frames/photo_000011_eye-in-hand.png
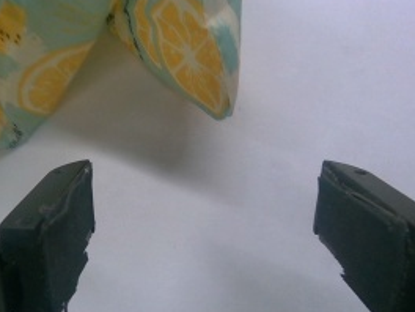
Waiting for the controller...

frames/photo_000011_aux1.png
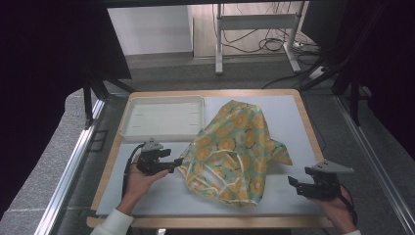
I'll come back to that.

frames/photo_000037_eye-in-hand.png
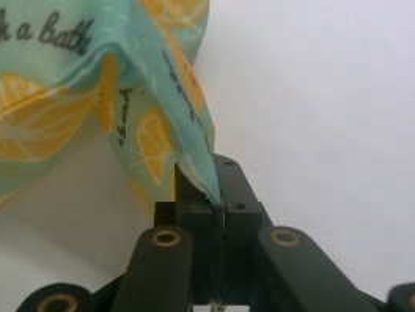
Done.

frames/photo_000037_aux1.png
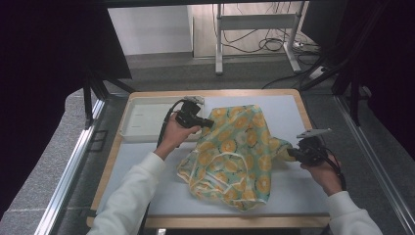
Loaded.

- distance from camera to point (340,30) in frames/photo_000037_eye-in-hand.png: 0.207 metres.
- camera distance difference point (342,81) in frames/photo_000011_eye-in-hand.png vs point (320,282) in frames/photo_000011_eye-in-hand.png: 0.054 metres.
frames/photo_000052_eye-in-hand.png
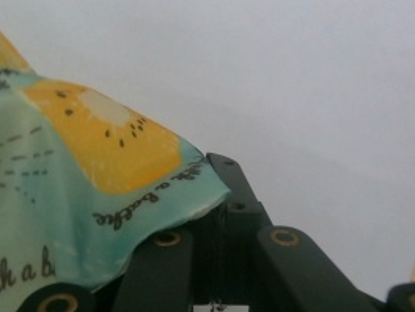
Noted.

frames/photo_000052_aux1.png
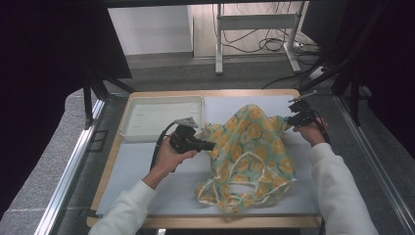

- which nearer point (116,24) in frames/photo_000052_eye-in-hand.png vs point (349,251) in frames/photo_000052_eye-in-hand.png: Point (349,251) in frames/photo_000052_eye-in-hand.png.
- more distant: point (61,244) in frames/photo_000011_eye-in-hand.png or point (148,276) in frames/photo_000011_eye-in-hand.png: Point (148,276) in frames/photo_000011_eye-in-hand.png.
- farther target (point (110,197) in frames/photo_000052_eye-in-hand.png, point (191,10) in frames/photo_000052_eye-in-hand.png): Point (191,10) in frames/photo_000052_eye-in-hand.png.
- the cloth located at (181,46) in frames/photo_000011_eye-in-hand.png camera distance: 0.125 metres.
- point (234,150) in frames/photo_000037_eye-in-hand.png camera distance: 0.173 metres.
